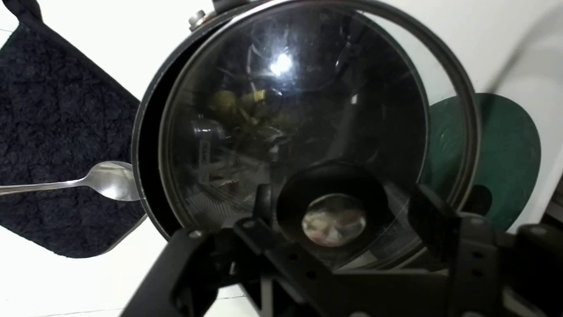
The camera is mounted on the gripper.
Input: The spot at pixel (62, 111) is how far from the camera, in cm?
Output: 25.6 cm
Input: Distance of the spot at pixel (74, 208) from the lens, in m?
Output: 0.288 m
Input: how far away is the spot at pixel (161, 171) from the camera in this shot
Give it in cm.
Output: 19.0 cm
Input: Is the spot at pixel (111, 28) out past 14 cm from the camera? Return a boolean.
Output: true
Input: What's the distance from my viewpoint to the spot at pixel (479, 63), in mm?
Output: 320 mm
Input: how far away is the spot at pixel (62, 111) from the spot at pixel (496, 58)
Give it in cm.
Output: 39.8 cm
